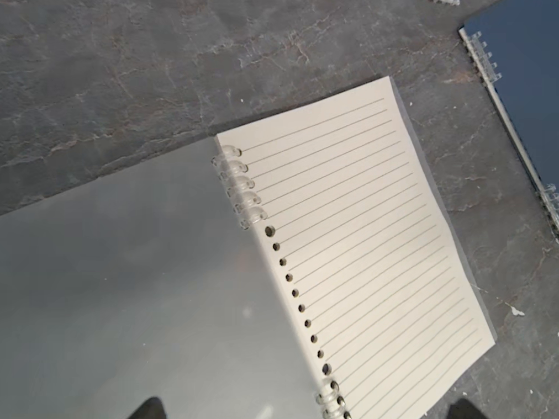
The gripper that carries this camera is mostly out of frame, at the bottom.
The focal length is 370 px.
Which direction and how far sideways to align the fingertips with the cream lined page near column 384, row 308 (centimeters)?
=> right 5.1
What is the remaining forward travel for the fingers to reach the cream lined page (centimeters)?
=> 13.3
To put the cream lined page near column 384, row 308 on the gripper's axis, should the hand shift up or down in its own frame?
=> down
